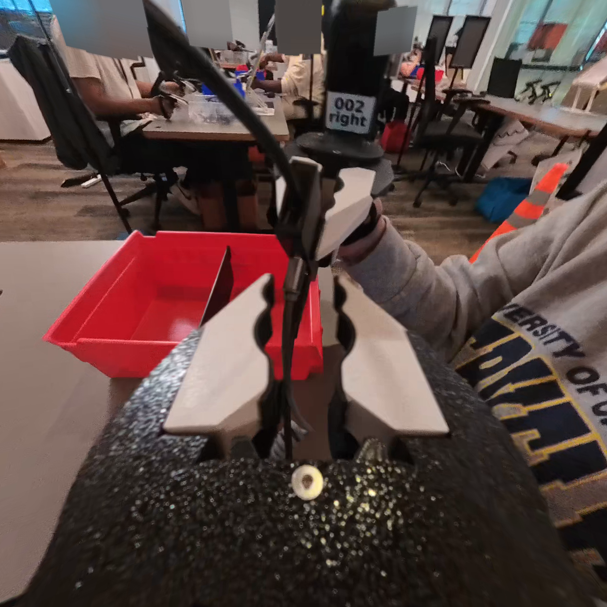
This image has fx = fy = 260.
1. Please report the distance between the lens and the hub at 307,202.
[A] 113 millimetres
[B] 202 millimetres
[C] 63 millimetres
A
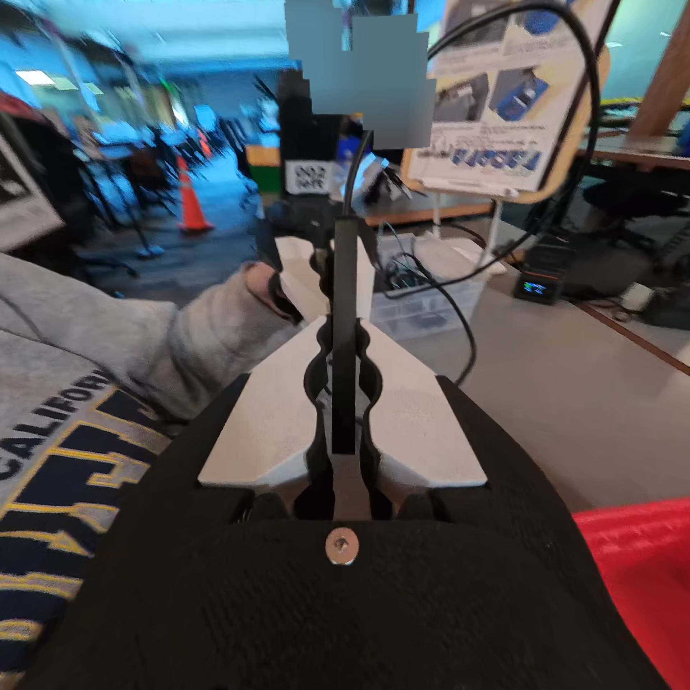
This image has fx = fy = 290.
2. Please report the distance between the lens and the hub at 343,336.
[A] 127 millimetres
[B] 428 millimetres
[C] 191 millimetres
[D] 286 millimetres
A
